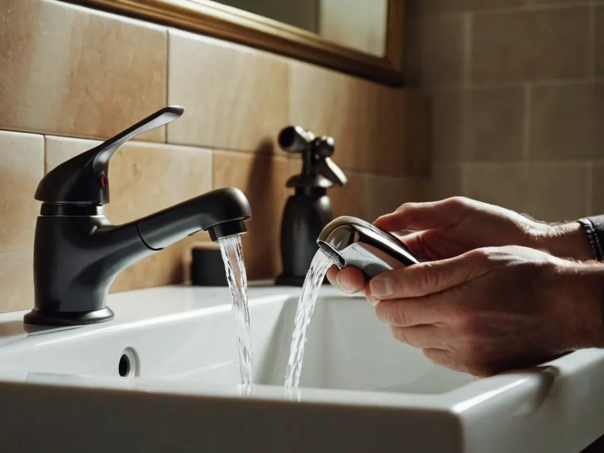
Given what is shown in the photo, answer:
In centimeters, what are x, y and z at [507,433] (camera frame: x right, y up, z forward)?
(12, -12, 51)

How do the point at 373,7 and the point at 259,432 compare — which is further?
the point at 373,7

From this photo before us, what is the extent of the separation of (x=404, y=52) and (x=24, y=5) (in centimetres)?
104

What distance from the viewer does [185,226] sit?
763 millimetres

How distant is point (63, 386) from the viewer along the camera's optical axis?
0.51m

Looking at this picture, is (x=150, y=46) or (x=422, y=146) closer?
(x=150, y=46)

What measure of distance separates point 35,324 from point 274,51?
0.66 meters

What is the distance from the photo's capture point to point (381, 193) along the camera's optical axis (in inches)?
62.7

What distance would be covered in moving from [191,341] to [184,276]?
283mm

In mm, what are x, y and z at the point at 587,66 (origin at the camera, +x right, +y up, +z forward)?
(536, 301, 1607)

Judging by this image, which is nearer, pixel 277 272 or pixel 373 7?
pixel 277 272

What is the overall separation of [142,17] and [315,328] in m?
0.43

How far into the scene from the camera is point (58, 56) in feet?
2.95

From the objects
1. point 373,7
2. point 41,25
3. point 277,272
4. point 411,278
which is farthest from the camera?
point 373,7

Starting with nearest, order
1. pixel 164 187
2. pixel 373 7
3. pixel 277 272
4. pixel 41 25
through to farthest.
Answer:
pixel 41 25
pixel 164 187
pixel 277 272
pixel 373 7

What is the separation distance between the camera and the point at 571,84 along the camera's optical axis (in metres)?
1.62

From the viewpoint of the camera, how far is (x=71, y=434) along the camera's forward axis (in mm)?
511

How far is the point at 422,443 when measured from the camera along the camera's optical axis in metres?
0.45

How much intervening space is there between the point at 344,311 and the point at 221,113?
32 cm

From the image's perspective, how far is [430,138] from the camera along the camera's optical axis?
1.74 metres

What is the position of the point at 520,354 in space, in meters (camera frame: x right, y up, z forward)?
(0.17, -0.10, 0.66)

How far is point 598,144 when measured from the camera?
1.60 metres

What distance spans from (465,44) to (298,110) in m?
0.53
